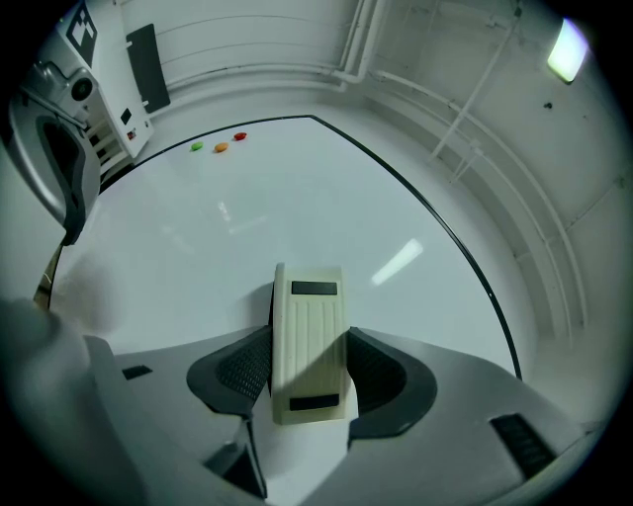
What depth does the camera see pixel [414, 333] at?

Approximately 11.9 cm.

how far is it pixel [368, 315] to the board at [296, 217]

Approximately 12.8 cm.

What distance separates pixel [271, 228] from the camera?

Approximately 15.8 cm.

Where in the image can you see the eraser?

[309, 340]

